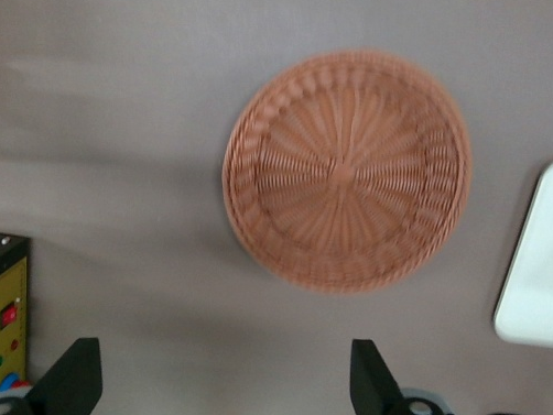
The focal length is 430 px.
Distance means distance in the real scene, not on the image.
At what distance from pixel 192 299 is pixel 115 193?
0.599ft

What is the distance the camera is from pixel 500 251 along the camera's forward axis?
603 mm

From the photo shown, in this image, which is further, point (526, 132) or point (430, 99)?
point (526, 132)

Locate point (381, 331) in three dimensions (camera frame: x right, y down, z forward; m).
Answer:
(0.153, 0.182, 0.629)

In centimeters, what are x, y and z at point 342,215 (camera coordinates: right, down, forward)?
(8.6, 1.0, 56.8)

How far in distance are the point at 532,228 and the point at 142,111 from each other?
54.1 cm

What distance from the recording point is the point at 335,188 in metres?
0.559

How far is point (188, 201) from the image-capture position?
0.564 metres

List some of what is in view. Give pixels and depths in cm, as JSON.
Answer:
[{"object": "basket", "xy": [346, 170], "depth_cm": 55.3}]

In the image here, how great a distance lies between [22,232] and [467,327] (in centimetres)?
64.4

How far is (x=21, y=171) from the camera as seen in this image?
543 mm

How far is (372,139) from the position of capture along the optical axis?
544mm

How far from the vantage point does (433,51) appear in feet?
1.736

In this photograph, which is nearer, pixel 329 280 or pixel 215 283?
pixel 329 280

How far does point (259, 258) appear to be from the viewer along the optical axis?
0.529 m

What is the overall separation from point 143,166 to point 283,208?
0.190 metres

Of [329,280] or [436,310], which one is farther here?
[436,310]

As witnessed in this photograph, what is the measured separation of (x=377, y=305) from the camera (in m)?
0.616
